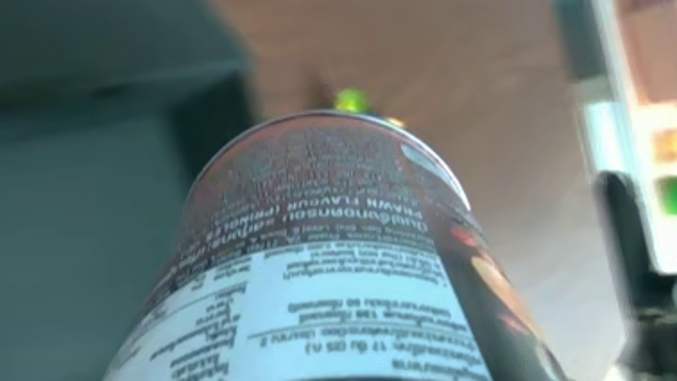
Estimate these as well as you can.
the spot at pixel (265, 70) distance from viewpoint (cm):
41.9
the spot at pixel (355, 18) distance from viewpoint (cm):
51.3
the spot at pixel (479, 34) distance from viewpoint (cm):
69.3
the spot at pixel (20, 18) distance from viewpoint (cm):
22.5
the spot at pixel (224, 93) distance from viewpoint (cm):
29.5
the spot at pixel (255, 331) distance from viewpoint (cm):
6.8
